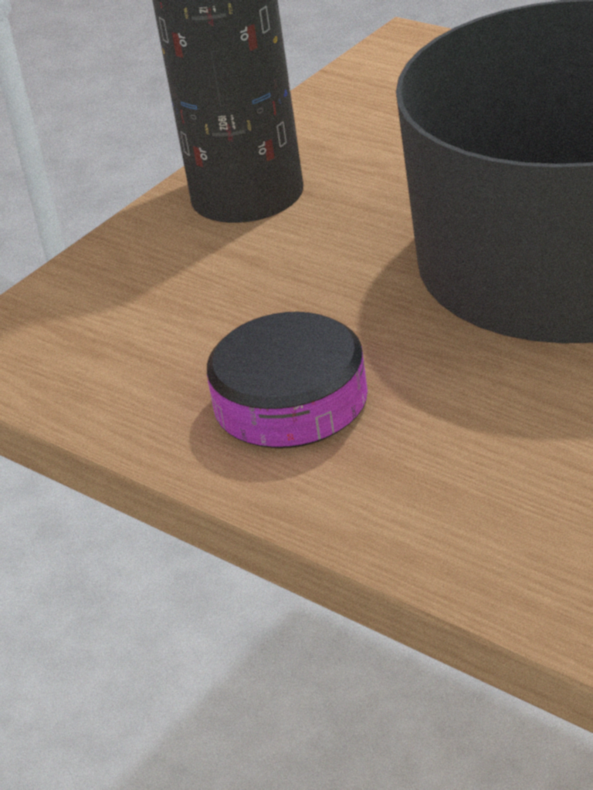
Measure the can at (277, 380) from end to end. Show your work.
True size ≈ 8.3 cm
Edge pixels: (210, 392), (363, 367)
Size in pixels = √((363 - 210)² + (392 - 367)²) = 155 px
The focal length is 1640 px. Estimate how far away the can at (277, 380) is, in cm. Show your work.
Distance = focal length · true size / size in pixels = 1640 · 8.3 / 155 = 87.8 cm
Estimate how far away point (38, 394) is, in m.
0.941
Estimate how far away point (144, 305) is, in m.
1.001
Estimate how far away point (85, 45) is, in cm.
284.1
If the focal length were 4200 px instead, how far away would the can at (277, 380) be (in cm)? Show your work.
Distance = focal length · true size / size in pixels = 4200 · 8.3 / 155 = 224.9 cm
